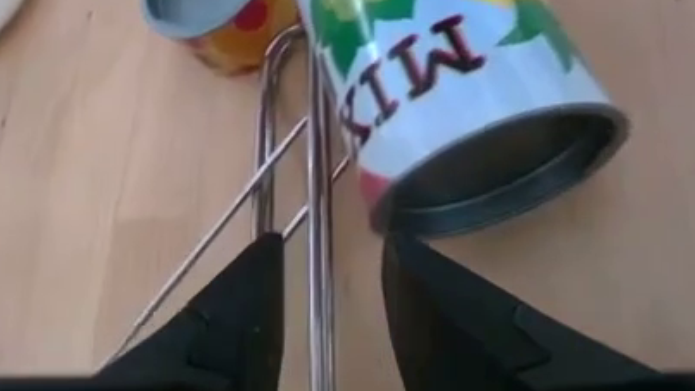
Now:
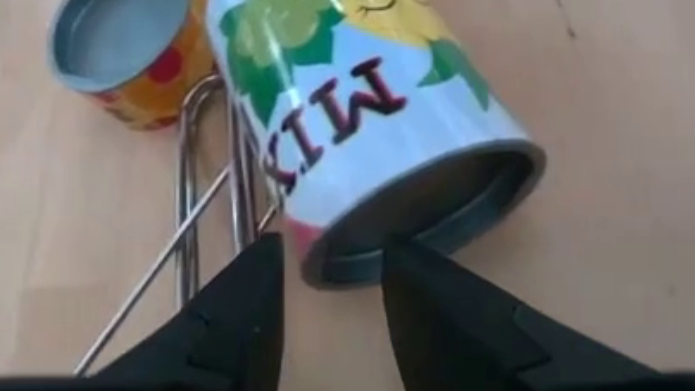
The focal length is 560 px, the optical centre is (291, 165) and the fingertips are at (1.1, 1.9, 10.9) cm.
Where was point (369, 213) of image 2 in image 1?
[440, 168]
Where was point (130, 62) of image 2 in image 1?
[218, 11]
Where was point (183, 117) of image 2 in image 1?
[266, 66]
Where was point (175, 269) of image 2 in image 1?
[251, 209]
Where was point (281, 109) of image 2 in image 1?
[360, 62]
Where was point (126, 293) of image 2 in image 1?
[203, 233]
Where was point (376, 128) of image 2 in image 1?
[453, 85]
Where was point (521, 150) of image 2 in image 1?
[603, 114]
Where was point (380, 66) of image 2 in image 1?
[461, 23]
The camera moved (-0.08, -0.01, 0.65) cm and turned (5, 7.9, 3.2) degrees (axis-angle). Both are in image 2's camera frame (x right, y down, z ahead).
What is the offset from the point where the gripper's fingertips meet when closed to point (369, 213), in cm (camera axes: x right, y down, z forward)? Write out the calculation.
Same point in image 1: (440, 168)
Lens distortion: small
With the camera's turn undone = (440, 168) rotated by (-5, -7.9, -3.2) degrees = (361, 210)
Parallax in x = 361 - 369 = -8 px, too small to triangulate
Depth: about 13.5 cm
Right of the camera = (x - centre x) * depth / focal length = (369 - 291) * 13.5 / 560 = 1.9 cm
Down from the camera = (y - centre y) * depth / focal length = (213 - 165) * 13.5 / 560 = 1.2 cm
From the fingertips = (right, down, depth) - fingertips = (1.9, 1.2, 13.5) - (1.1, 1.9, 10.9) = (0.8, -0.7, 2.6) cm
If I closed now, would that point be between the fingertips? no
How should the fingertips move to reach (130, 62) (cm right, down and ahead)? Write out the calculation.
Same point in image 1: (218, 11)
Lens distortion: small
With the camera's turn undone = (218, 11) rotated by (-5, -7.9, -3.2) degrees = (132, 65)
Parallax in y = 65 - 62 = 3 px, too small to triangulate
Depth: about 20.3 cm
Right of the camera = (x - centre x) * depth / focal length = (130 - 291) * 20.3 / 560 = -5.8 cm
Down from the camera = (y - centre y) * depth / focal length = (62 - 165) * 20.3 / 560 = -3.7 cm
From the fingertips = (right, down, depth) - fingertips = (-5.8, -3.7, 20.3) - (1.1, 1.9, 10.9) = (-6.9, -5.6, 9.4) cm
If I closed now, would that point be between the fingertips? no
